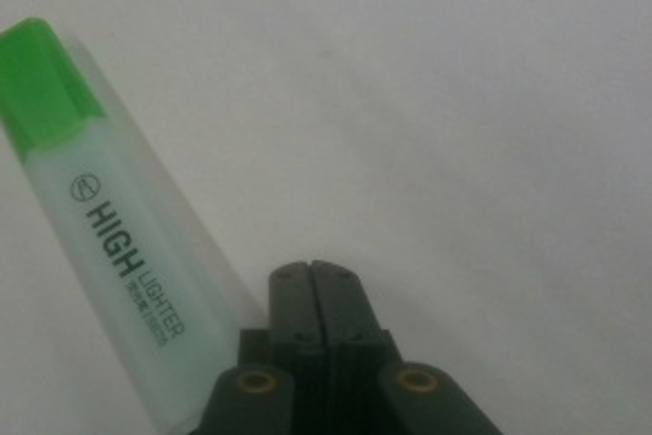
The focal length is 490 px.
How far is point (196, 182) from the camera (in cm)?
13.0
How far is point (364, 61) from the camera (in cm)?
13.6
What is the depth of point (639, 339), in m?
0.109
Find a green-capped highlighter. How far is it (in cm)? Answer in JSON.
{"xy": [90, 162], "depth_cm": 11.9}
